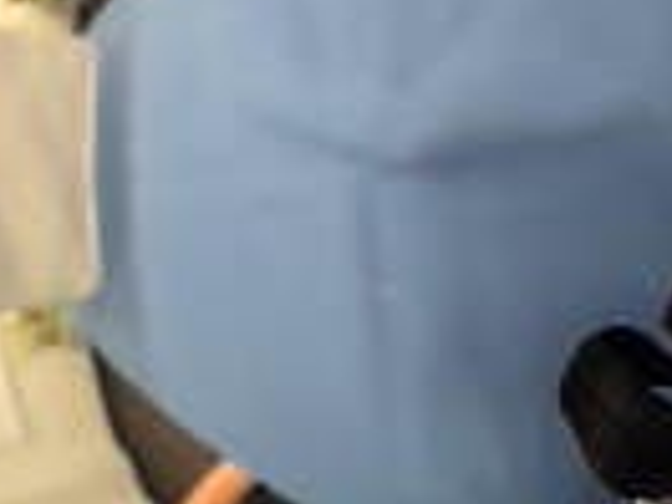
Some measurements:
greater camera distance (pixel (17, 12), pixel (638, 78)): Pixel (17, 12)
dist pixel (649, 84) to pixel (196, 333): 32.0 centimeters
nearer of pixel (649, 84) and pixel (196, 333): Pixel (649, 84)
pixel (246, 430) observed depth: 29.0 centimeters
lens-to-pixel (190, 252) distance: 29.5 centimeters
pixel (414, 185) camera range: 17.0 centimeters
